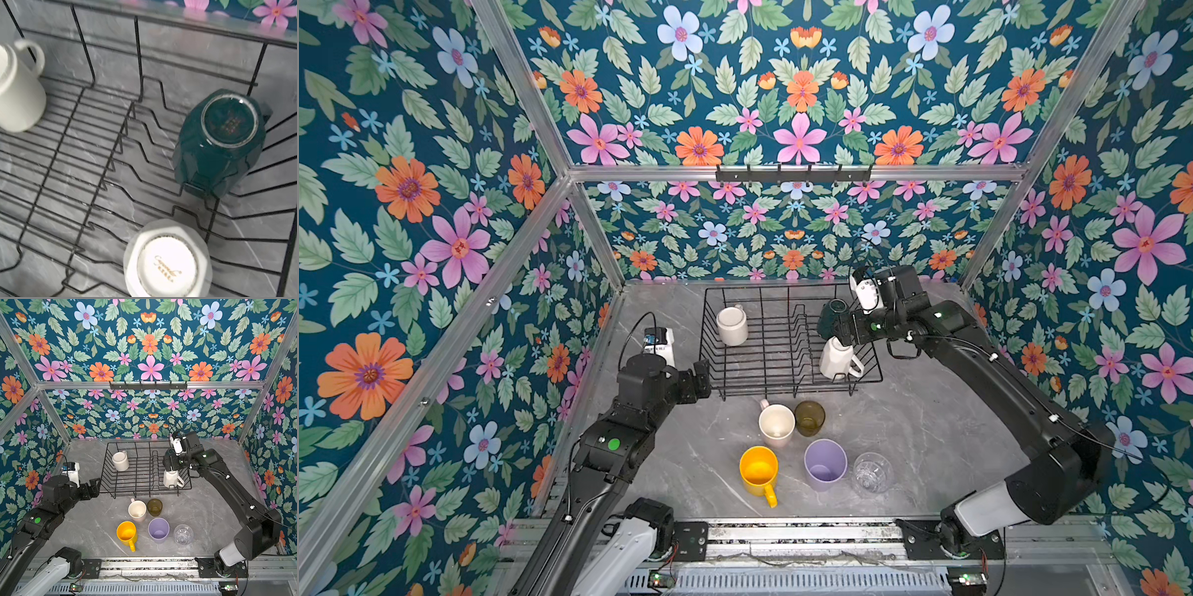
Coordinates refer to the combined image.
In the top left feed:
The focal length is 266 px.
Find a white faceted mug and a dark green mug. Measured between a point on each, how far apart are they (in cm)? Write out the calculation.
White faceted mug: at (166, 266), depth ≈ 20.3 cm
Dark green mug: at (221, 139), depth ≈ 22.1 cm
Gap across the image ≈ 10.5 cm
Depth gap = 22.1 - 20.3 = 1.8 cm
Total distance = √(gap across the image² + depth gap²) = √(10.5² + 1.8²) = 10.7 cm
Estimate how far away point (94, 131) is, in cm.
39.6
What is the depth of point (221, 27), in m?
0.418
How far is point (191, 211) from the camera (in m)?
0.340
